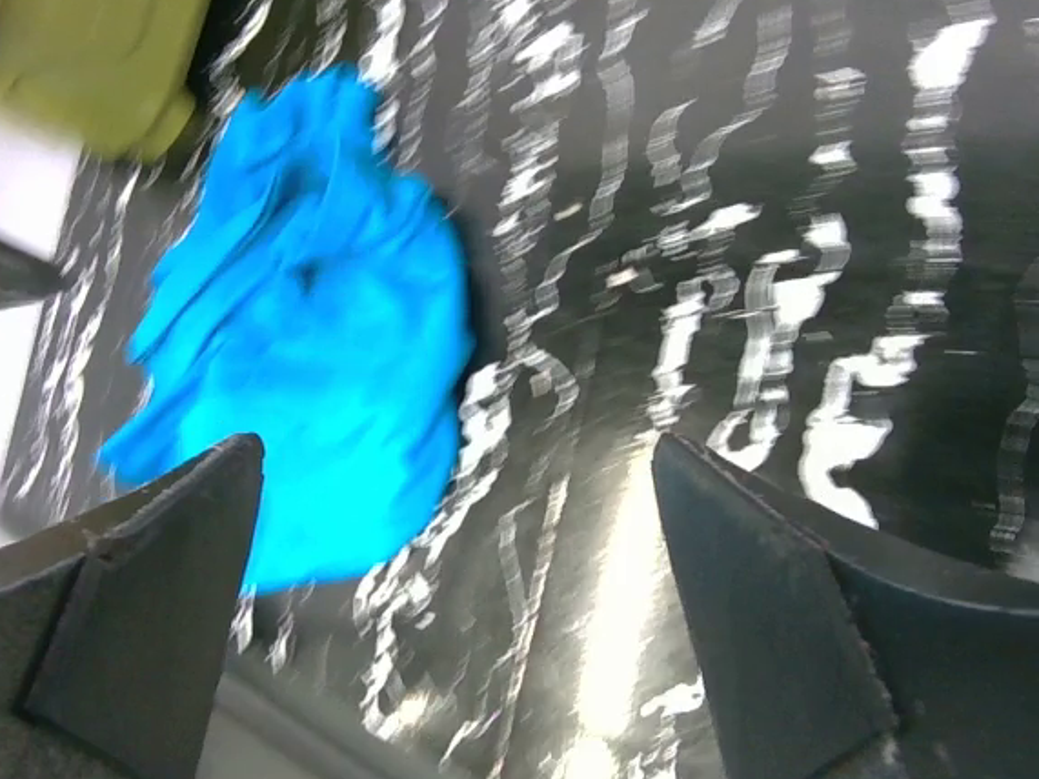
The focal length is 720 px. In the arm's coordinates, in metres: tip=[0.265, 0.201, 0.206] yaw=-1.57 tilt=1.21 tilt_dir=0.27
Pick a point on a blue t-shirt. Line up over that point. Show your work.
Blue t-shirt: pixel (313, 324)
Where the gripper would land: (727, 496)
Gap right in the picture ~ -0.224 m
Gap up in the picture ~ 0.110 m
Picture right, in the arm's axes = (cos(yaw), sin(yaw)) = (cos(-1.57), sin(-1.57)) = (0.001, -1.000)
Picture up, in the arm's axes = (-sin(yaw), cos(yaw)) = (1.000, 0.001)
Move = gap right * picture right + gap up * picture up = -0.224 * (0.001, -1.000) + 0.110 * (1.000, 0.001) = (0.110, 0.224) m
New position = tip + move = (0.265, 0.201) + (0.110, 0.224) = (0.375, 0.425) m
Length of the move = sqrt(0.110**2 + 0.224**2) = 0.250 m
Lined up to begin with (within 0.02 m)? 0.250 >= 0.02, so no
